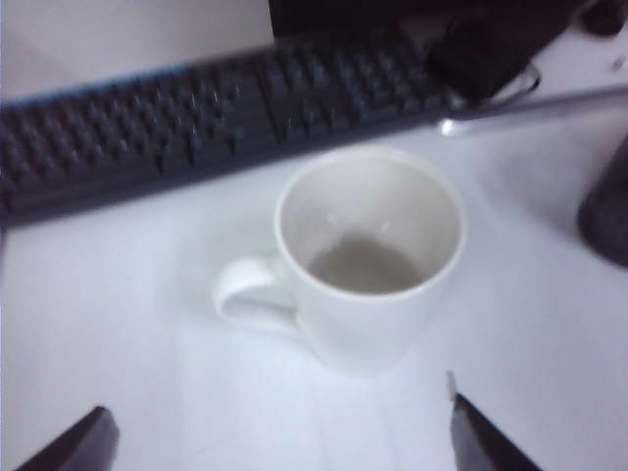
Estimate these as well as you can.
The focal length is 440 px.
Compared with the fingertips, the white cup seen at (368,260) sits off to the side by 3.7 cm right.
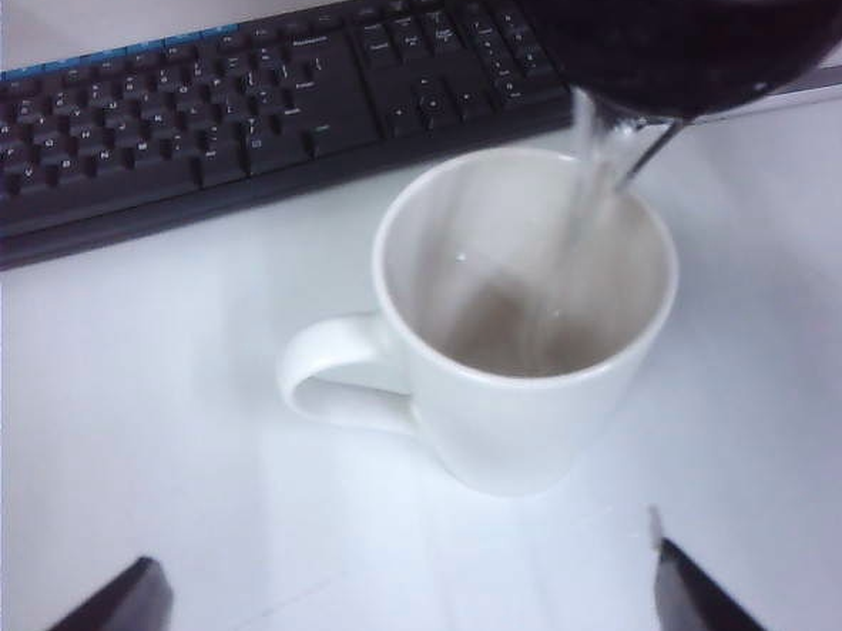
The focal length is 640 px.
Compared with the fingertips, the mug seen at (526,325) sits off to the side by 3.2 cm right.
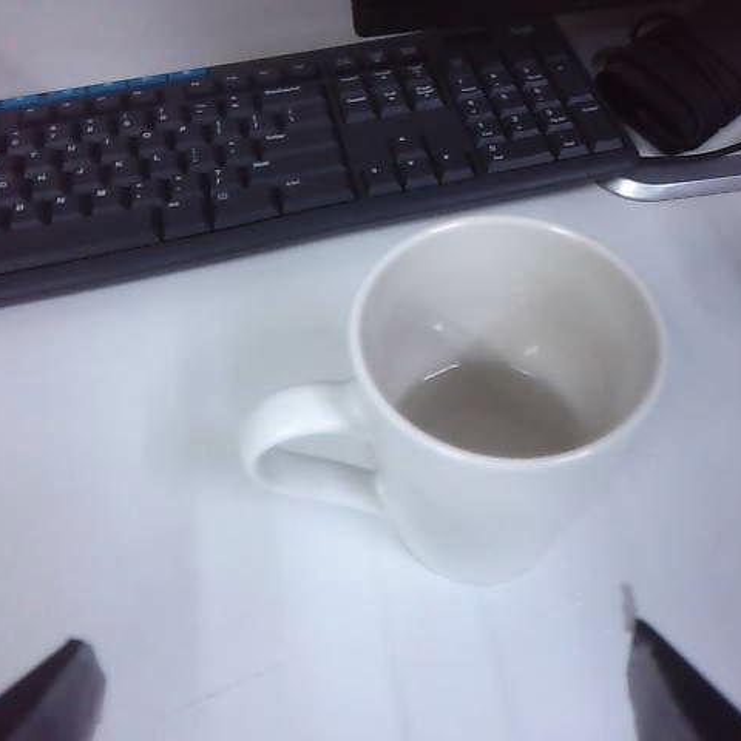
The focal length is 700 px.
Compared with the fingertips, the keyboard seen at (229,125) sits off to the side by 9.9 cm left.
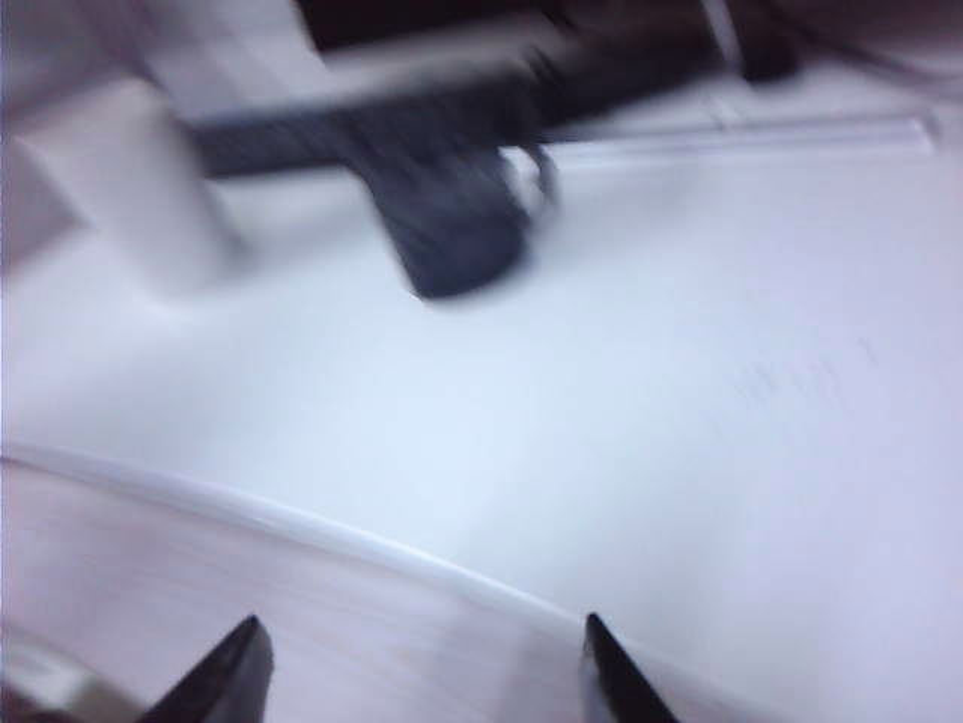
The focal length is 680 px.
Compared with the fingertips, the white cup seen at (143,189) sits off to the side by 20.7 cm left.
